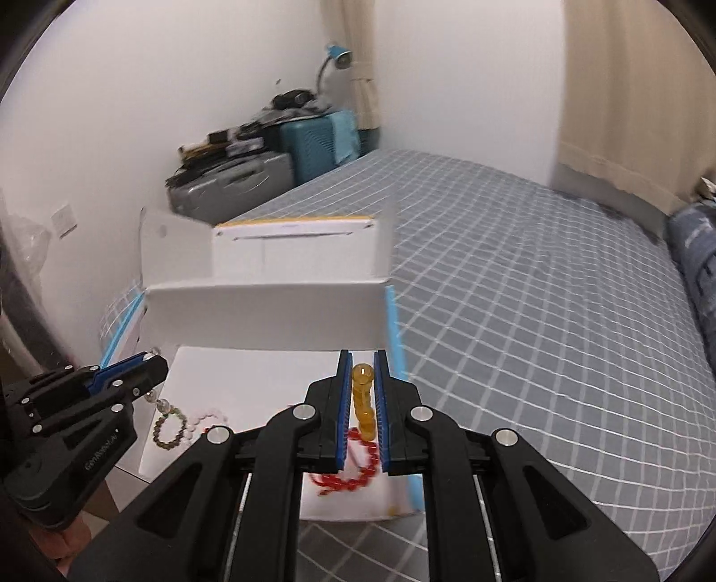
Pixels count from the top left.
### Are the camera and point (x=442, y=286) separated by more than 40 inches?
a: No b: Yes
a

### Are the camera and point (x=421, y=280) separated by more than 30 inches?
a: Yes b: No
b

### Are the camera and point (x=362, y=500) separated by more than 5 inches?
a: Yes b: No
a

